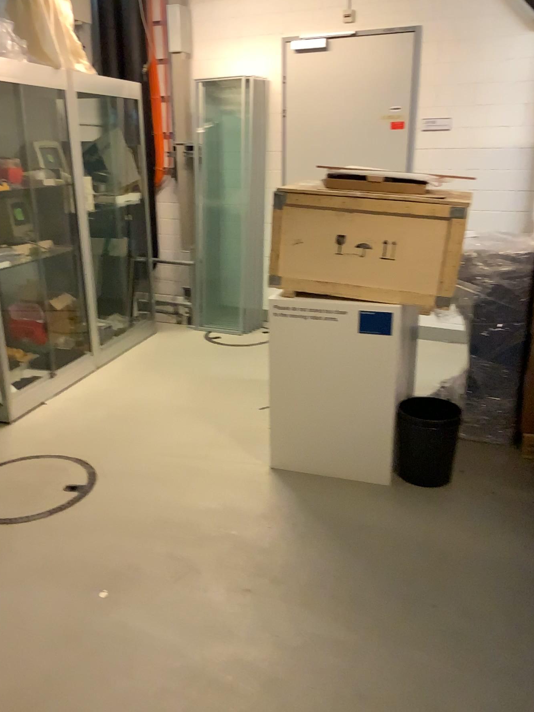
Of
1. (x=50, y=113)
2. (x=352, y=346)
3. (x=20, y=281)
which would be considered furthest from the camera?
(x=50, y=113)

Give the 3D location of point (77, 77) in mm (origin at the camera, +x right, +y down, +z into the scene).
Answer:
(-1190, -1747, 3976)

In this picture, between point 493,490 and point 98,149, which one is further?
point 98,149

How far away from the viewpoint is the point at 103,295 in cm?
494

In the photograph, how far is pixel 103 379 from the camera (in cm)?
439

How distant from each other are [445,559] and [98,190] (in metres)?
3.51

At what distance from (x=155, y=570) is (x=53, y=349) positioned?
2234 millimetres

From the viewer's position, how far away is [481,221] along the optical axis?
4.86 m

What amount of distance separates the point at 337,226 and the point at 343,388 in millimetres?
733

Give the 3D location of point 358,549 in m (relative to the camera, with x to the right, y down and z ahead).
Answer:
(0.36, 0.77, 2.53)

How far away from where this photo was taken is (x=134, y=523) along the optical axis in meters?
2.73

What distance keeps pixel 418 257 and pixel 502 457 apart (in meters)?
1.23

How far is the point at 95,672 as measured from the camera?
196 centimetres

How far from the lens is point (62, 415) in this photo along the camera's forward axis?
3.85 m

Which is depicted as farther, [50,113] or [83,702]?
[50,113]

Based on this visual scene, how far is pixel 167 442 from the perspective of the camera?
3478 millimetres

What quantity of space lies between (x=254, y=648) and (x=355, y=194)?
1.84 metres

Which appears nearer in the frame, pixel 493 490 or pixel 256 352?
pixel 493 490

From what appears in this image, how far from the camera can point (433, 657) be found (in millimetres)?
1995

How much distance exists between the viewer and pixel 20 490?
3005 millimetres

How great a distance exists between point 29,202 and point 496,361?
3090mm

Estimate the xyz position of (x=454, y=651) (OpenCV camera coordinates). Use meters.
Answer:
(0.59, 0.93, 2.02)

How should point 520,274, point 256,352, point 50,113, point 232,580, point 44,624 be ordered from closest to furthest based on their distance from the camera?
point 44,624, point 232,580, point 520,274, point 50,113, point 256,352
